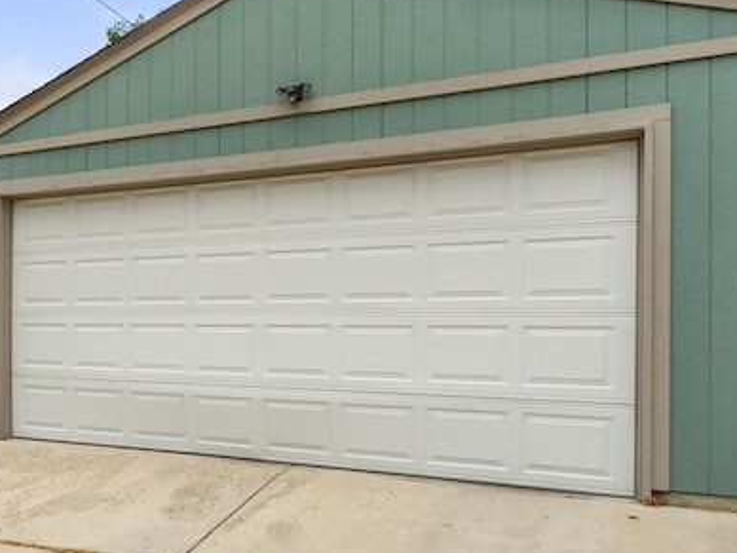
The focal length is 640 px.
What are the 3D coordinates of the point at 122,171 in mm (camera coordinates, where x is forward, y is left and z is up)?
(5119, 1942, 832)

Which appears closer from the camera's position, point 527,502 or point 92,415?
point 527,502

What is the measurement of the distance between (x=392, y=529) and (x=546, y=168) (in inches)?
89.9

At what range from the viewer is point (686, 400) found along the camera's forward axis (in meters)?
3.48

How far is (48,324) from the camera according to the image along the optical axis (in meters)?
5.52

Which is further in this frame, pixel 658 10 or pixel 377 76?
pixel 377 76

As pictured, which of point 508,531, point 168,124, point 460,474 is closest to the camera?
point 508,531

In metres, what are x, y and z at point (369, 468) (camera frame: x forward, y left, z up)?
(4.31, -0.01, -1.28)

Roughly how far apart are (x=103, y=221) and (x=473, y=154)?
3143 millimetres

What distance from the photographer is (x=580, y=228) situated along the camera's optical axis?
377cm

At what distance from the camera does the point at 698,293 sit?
11.4ft

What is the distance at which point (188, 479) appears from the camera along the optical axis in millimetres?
4415

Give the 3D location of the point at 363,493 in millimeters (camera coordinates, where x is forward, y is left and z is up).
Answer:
(3982, 24, -1330)

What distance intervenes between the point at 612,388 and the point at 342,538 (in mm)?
1740

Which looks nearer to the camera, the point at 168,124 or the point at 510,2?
the point at 510,2

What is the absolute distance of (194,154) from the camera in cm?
490

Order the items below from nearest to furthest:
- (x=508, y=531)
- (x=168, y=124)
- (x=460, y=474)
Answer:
(x=508, y=531)
(x=460, y=474)
(x=168, y=124)

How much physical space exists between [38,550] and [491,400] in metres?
2.69

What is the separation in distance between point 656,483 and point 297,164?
3.02 meters

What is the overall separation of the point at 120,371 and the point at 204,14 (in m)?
2.88

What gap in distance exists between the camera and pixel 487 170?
402cm

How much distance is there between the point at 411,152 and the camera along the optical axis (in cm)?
413

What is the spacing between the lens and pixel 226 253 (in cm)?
482
